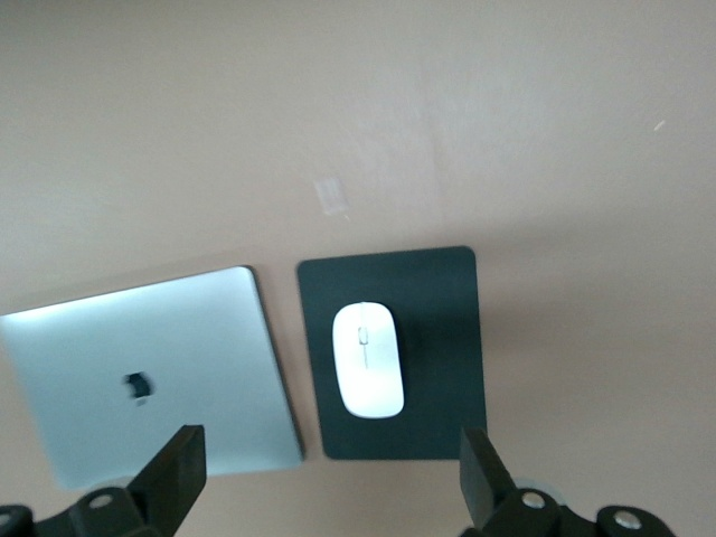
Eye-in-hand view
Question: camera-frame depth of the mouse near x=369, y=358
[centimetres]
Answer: 39.8 cm

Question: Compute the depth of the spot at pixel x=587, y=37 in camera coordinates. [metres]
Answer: 0.327 m

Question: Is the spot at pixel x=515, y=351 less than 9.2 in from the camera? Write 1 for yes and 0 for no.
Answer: 0

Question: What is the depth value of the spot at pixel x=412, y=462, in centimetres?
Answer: 43.0 cm

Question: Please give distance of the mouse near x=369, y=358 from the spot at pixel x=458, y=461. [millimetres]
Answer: 139 mm

